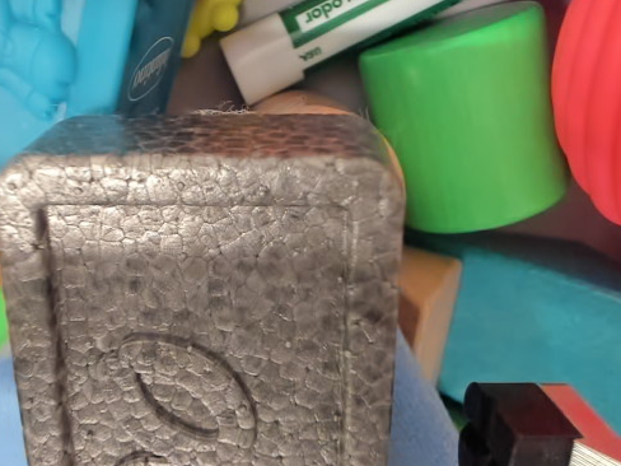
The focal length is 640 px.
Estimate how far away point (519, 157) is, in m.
0.14
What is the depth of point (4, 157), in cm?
11.1
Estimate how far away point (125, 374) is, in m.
0.09
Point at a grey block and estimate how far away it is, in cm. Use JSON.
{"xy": [199, 265], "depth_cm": 8.2}
